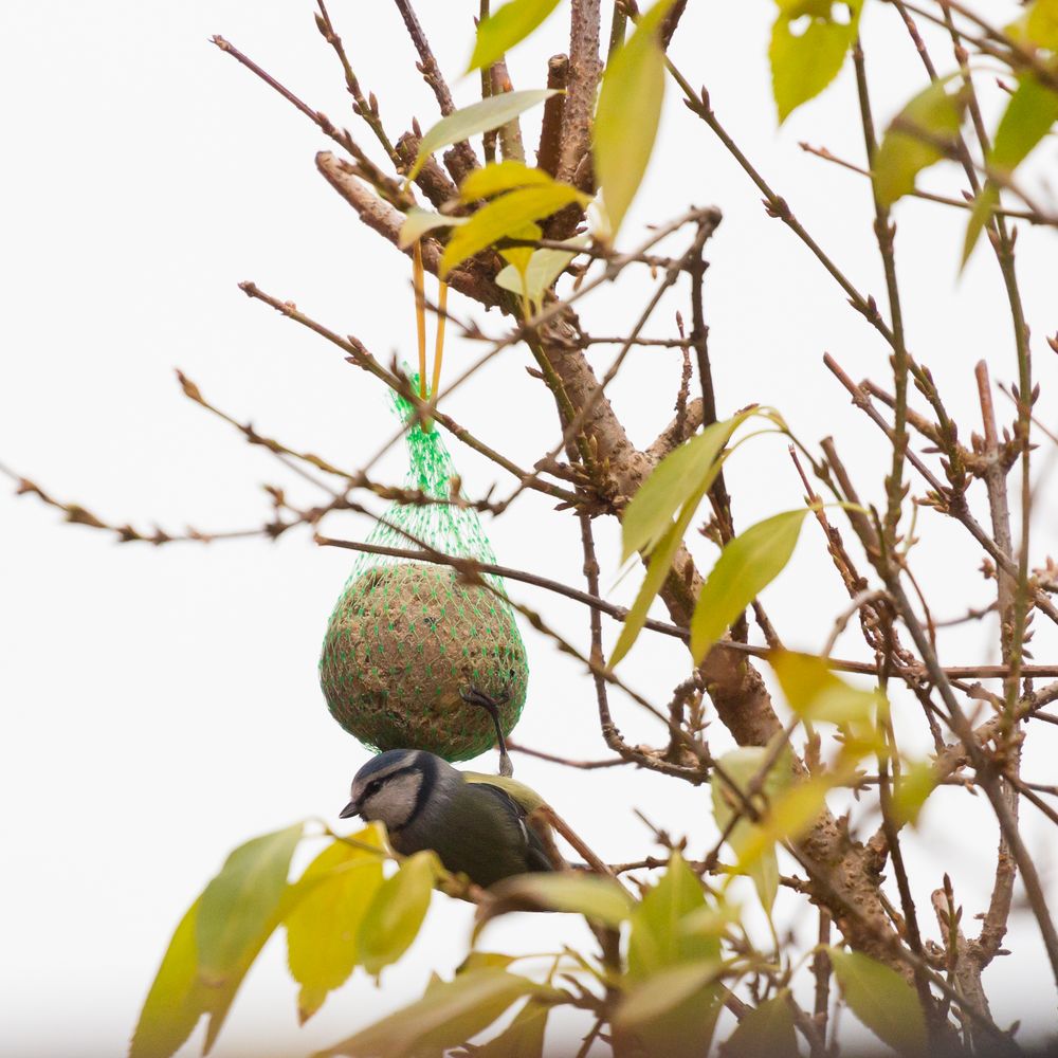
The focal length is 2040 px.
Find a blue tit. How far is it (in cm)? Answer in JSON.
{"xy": [449, 815], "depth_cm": 69.3}
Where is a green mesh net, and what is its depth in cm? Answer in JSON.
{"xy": [424, 626], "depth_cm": 64.1}
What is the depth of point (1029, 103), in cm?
32.3
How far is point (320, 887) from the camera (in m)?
0.343
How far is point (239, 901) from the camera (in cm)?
32.9
